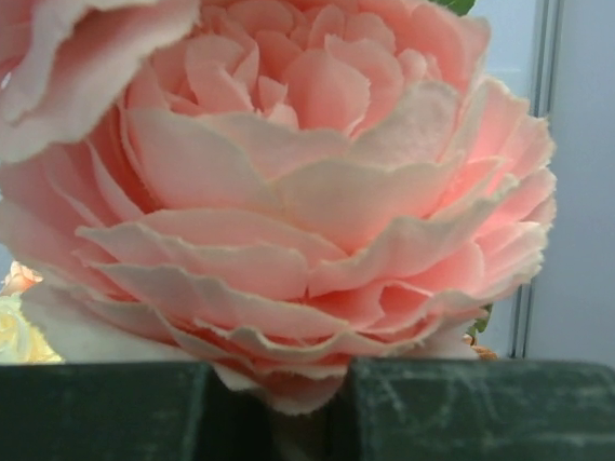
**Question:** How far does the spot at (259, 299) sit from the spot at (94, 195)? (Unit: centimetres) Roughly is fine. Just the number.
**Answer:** 3

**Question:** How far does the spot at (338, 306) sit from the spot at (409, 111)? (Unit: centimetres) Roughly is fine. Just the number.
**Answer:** 3

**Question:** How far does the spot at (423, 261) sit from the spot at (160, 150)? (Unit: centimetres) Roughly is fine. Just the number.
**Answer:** 4

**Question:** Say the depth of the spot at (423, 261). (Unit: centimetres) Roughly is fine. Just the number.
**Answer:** 8

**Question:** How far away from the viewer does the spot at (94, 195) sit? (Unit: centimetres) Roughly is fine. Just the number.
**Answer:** 8

